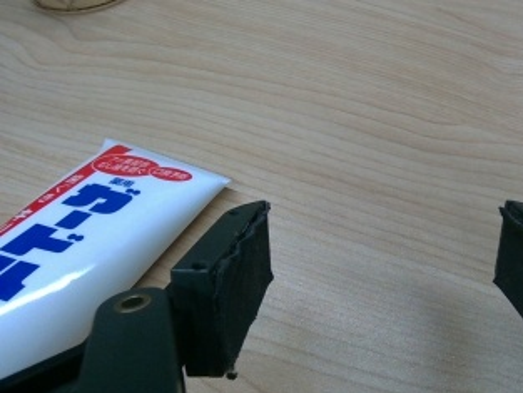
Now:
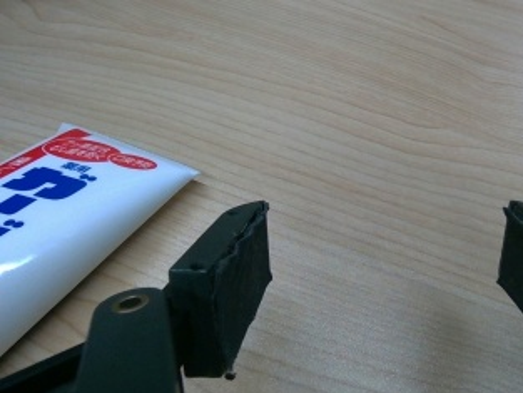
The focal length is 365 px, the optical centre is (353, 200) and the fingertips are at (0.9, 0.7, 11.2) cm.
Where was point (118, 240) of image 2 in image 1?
[163, 247]
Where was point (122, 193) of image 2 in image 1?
[163, 204]
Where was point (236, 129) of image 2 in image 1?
[261, 135]
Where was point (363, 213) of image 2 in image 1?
[384, 212]
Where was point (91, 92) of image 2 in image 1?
[127, 107]
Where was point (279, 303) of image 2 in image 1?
[309, 300]
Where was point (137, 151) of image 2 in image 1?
[174, 163]
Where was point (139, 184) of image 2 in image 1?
[177, 195]
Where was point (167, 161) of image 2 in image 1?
[201, 171]
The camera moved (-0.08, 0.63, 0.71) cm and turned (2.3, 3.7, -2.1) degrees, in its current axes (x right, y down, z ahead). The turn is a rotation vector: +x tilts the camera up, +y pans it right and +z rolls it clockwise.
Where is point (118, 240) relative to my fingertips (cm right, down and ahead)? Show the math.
Match in image 1: (163, 247)
Lens distortion: small
With the camera's turn undone = (163, 247) rotated by (-2.3, -3.7, 2.1) degrees = (129, 256)
Disparity in y = 256 - 240 = 16 px
Pixels from centre = 256 - 200 = 56 px
Depth = (focal length × move down - pixels from centre × move ahead) / disparity = (365 × 0.63 - 56 × 0.71) / 16 = (229.95 - 39.76) / 16 = 190.19 / 16 = 11.9 cm
Right of the camera = (x - centre x) × depth / focal length = (118 - 353) × 11.9 / 365 = -7.7 cm
Down from the camera = (y - centre y) × depth / focal length = (240 - 200) × 11.9 / 365 = 1.3 cm
From the fingertips = (right, down, depth) - fingertips = (-7.7, 1.3, 11.9) - (0.9, 0.7, 11.2) = (-8.6, 0.6, 0.7) cm
Would closing now pinch that exact spot? no
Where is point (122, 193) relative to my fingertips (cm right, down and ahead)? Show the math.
Match in image 1: (163, 204)
Lens distortion: small
With the camera's turn undone = (163, 204) rotated by (-2.3, -3.7, 2.1) degrees = (131, 211)
Disparity in y = 211 - 193 = 18 px
Pixels from centre = 211 - 200 = 11 px
Depth = (focal length × move down - pixels from centre × move ahead) / disparity = (365 × 0.63 - 11 × 0.71) / 18 = (229.95 - 7.81) / 18 = 222.14 / 18 = 12.3 cm
Right of the camera = (x - centre x) × depth / focal length = (122 - 353) × 12.3 / 365 = -7.8 cm
Down from the camera = (y - centre y) × depth / focal length = (193 - 200) × 12.3 / 365 = -0.2 cm
From the fingertips = (right, down, depth) - fingertips = (-7.8, -0.2, 12.3) - (0.9, 0.7, 11.2) = (-8.7, -0.9, 1.1) cm
Would closing now pinch that exact spot? no
